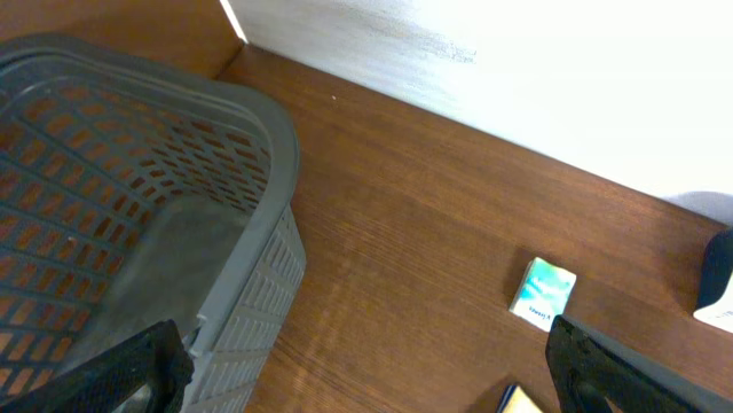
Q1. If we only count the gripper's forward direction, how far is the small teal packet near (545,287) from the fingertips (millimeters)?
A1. 296mm

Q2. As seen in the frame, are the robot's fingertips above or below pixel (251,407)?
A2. above

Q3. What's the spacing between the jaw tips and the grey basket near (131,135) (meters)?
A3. 0.423m

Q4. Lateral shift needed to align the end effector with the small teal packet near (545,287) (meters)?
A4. right: 0.218m

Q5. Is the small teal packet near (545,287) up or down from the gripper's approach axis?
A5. down

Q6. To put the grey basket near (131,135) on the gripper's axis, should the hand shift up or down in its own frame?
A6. down

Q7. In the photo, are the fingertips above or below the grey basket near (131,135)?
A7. below

